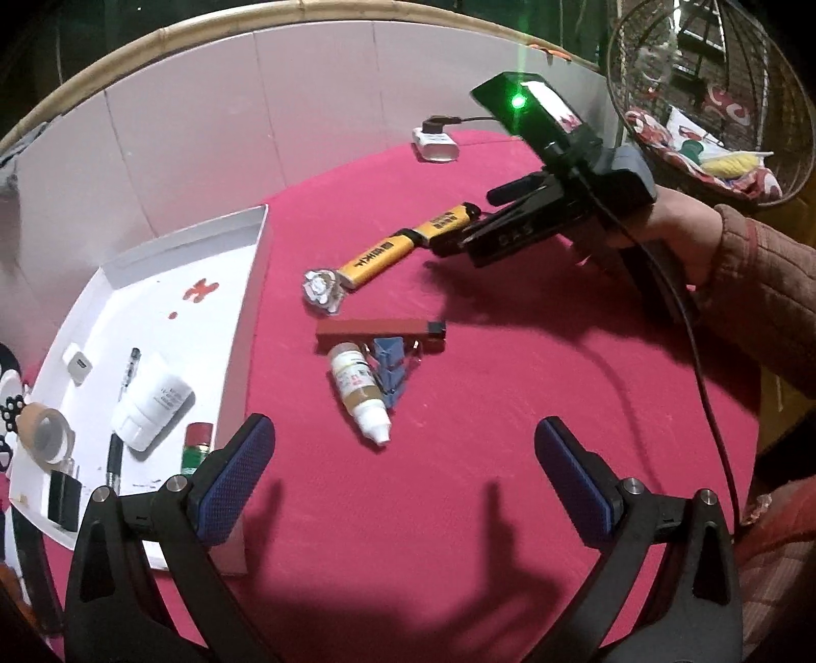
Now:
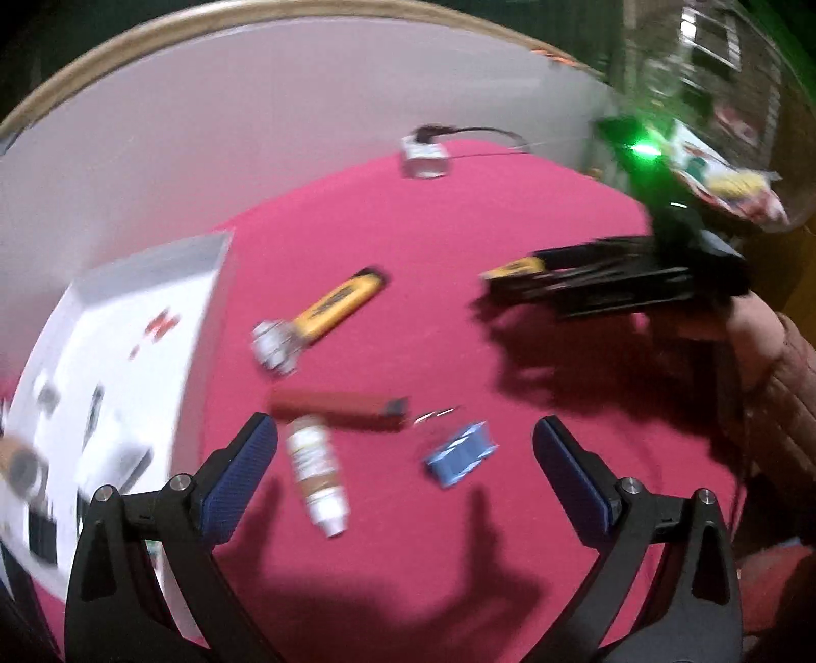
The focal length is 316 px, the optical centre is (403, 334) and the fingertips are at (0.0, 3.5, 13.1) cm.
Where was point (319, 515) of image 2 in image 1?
[365, 424]
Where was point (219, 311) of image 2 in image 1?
[261, 271]
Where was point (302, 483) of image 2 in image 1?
[347, 397]
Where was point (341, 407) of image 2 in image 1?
[387, 332]
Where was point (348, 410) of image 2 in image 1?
[394, 333]
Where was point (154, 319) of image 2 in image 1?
[191, 288]
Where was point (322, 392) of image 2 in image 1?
[368, 322]
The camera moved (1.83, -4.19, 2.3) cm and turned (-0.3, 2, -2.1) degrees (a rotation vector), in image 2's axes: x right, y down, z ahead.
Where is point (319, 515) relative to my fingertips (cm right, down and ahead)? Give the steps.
In image 1: (365, 424)
Lens distortion: too large to triangulate
Estimated depth: about 12.2 cm
Right of the camera: about -3.8 cm
Down from the camera: about 8.2 cm
Offset = (right, down, depth) - fingertips = (-3.8, 8.2, 12.2) - (0.0, 3.5, 13.1) = (-3.8, 4.7, -0.9) cm
Between the fingers? no
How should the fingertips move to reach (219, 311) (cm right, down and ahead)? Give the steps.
In image 1: (261, 271)
Lens distortion: too large to triangulate
Estimated depth: about 20.7 cm
Right of the camera: about -13.8 cm
Down from the camera: about -1.7 cm
Offset = (right, down, depth) - fingertips = (-13.8, -1.7, 20.7) - (0.0, 3.5, 13.1) = (-13.8, -5.2, 7.6) cm
Between the fingers? no
